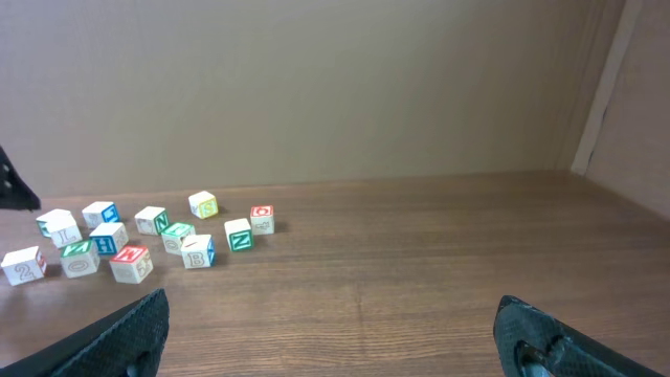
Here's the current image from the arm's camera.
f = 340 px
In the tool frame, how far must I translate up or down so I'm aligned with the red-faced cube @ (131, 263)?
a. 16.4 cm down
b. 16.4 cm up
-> a
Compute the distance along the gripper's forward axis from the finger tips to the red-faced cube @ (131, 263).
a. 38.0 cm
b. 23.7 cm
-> b
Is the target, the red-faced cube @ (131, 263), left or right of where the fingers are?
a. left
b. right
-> a
